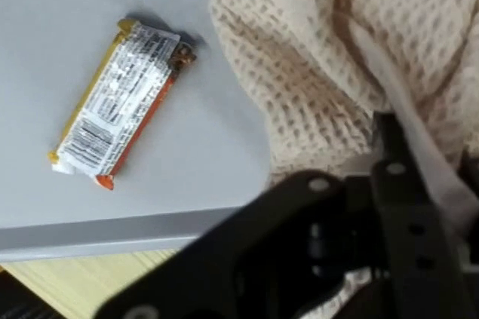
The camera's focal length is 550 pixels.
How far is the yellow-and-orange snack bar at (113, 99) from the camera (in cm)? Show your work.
Real span ≈ 4.1 cm
Endpoints: (88, 87), (150, 119)
Apparent span = √((150 - 88)² + (119 - 87)²) = 70 px
Distance from the camera = focal length × real span / apparent span = 550 × 4.1 / 70 = 32.2 cm
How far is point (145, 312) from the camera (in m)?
0.085
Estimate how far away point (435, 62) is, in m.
0.144
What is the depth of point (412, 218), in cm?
9.9
